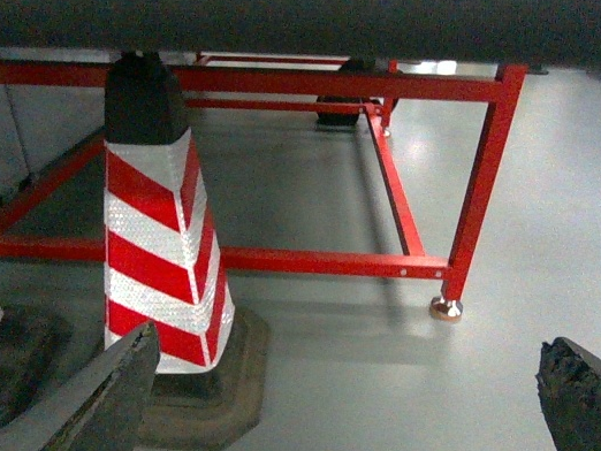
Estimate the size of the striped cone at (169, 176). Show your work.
Real span ≈ 51.9 cm
Endpoints: (169, 70), (169, 373)
Span in the image = 373 − 70 = 303 px
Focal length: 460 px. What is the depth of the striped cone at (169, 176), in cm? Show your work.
Depth = focal length × real span ÷ span in the image = 460 × 51.9 ÷ 303 = 78.8 cm
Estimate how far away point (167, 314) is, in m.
0.78
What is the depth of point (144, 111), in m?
0.65
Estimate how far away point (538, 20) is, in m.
0.26
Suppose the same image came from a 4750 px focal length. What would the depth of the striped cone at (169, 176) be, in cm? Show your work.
Depth = focal length × real span ÷ span in the image = 4750 × 51.9 ÷ 303 = 813.6 cm
